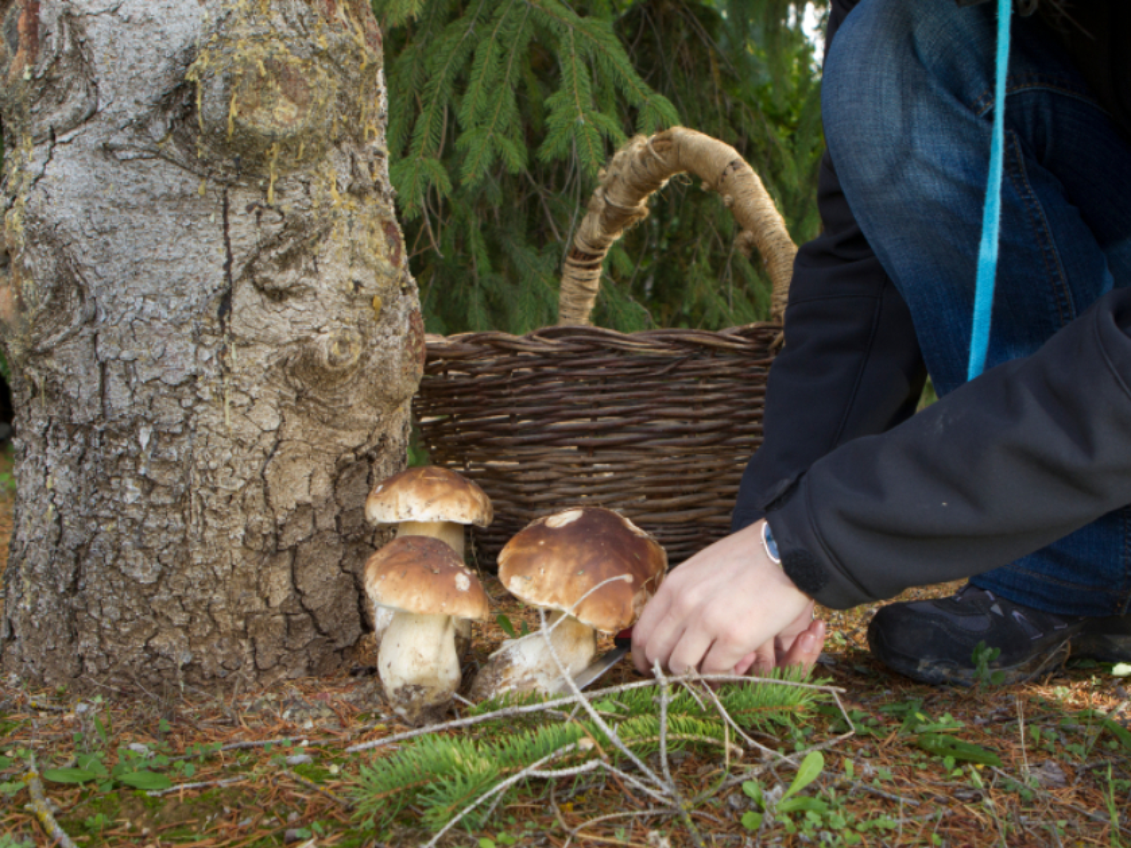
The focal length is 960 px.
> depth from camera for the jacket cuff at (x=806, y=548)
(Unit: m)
0.574 m
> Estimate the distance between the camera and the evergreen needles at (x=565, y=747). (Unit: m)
0.572 m
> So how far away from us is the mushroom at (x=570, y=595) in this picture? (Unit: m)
0.660 m
